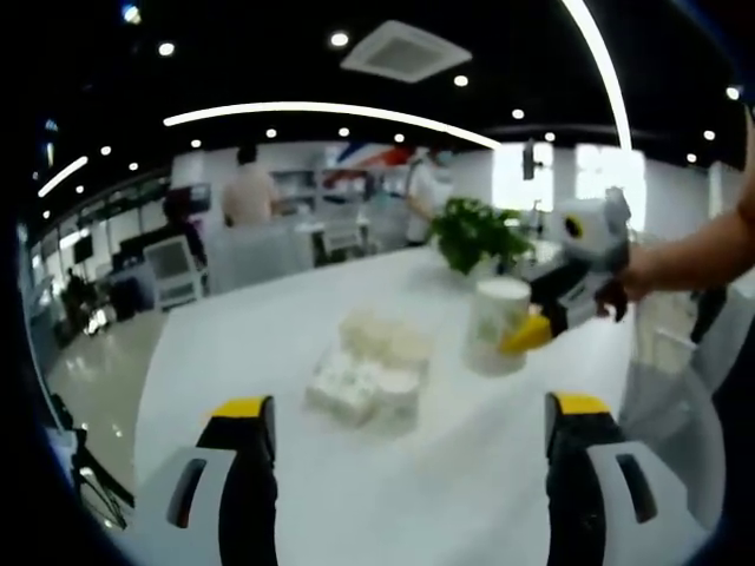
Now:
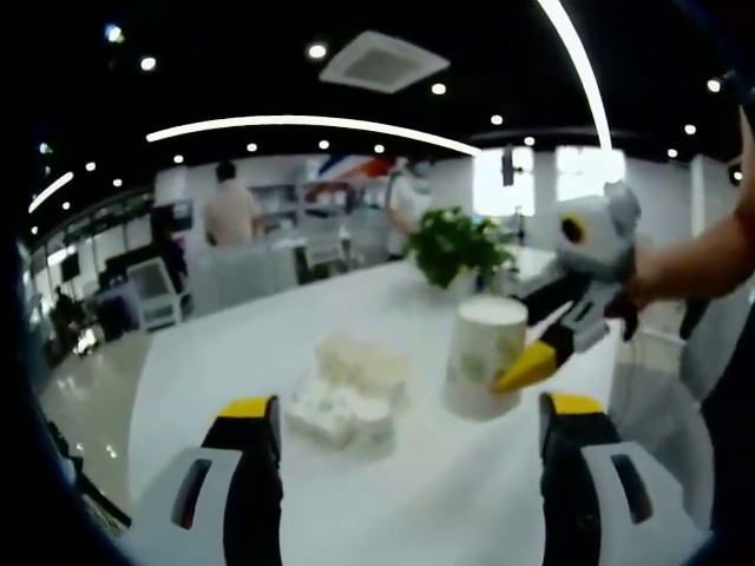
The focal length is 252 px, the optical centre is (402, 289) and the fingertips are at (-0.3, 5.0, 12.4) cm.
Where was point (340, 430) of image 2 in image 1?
[363, 404]
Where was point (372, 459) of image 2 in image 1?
[395, 434]
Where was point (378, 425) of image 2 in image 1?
[404, 398]
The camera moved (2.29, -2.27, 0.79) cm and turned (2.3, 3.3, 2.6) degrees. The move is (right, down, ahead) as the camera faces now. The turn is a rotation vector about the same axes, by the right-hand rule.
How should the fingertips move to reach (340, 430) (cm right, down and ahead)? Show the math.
Match in image 1: (363, 404)
Lens distortion: too large to triangulate
Estimated depth: about 30.9 cm
Right of the camera: about -8.8 cm
Down from the camera: about 20.0 cm
Offset = (right, down, depth) - fingertips = (-8.8, 20.0, 30.9) - (-0.3, 5.0, 12.4) = (-8.5, 15.0, 18.5) cm
Would closing now pinch that exact spot? no
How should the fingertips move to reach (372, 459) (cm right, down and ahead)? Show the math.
Match in image 1: (395, 434)
Lens distortion: too large to triangulate
Estimated depth: about 30.3 cm
Right of the camera: about -4.4 cm
Down from the camera: about 24.5 cm
Offset = (right, down, depth) - fingertips = (-4.4, 24.5, 30.3) - (-0.3, 5.0, 12.4) = (-4.1, 19.5, 17.9) cm
Would closing now pinch that exact spot? no
